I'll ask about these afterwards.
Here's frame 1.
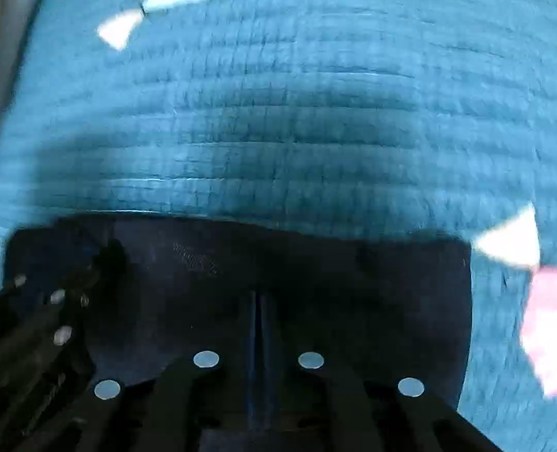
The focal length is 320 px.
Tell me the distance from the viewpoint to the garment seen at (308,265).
approx. 5.3in
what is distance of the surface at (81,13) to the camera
approx. 7.5in
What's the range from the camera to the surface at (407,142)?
approx. 5.7in
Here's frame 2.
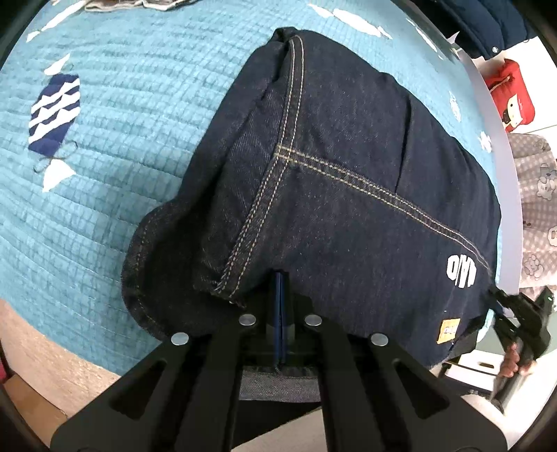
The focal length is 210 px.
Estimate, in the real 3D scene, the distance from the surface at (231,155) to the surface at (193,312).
approx. 3.8in
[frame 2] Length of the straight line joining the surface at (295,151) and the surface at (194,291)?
approx. 4.2in
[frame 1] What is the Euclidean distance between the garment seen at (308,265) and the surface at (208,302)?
approx. 1.9in
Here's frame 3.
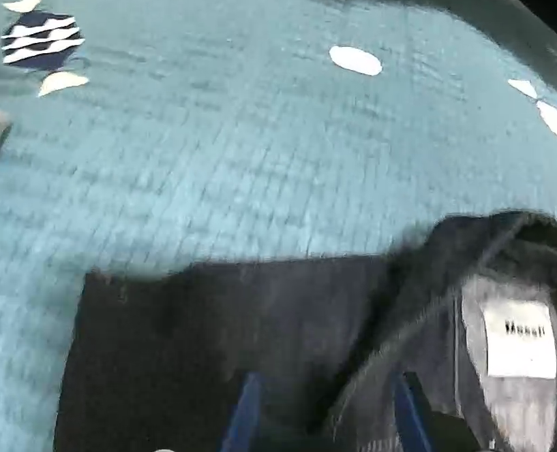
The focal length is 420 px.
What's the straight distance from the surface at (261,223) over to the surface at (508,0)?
approx. 25.6in
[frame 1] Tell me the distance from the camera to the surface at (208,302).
approx. 5.5in
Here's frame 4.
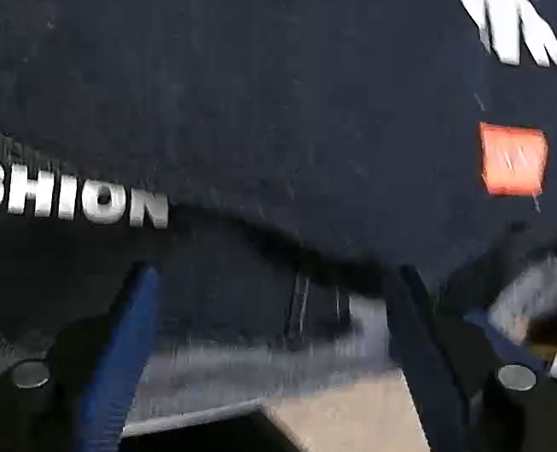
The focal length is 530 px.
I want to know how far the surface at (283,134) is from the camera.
approx. 6.2in
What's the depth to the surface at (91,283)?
approx. 6.5in
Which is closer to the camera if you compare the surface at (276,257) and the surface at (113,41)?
the surface at (113,41)
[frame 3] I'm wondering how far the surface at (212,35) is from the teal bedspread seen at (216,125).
approx. 4.3in
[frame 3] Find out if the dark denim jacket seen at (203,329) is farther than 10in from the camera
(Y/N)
N
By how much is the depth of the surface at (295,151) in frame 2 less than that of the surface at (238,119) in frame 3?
5.6in
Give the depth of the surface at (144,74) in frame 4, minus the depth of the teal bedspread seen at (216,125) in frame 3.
-4.9in
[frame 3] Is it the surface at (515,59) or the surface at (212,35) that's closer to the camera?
the surface at (212,35)
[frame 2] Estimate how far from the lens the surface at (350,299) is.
approx. 5.9in
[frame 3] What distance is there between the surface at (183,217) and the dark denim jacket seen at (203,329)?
approx. 2.6in
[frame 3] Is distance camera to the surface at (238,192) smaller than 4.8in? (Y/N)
N
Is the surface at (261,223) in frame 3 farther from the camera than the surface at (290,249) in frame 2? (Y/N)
Y
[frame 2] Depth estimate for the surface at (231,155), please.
approx. 4.8in
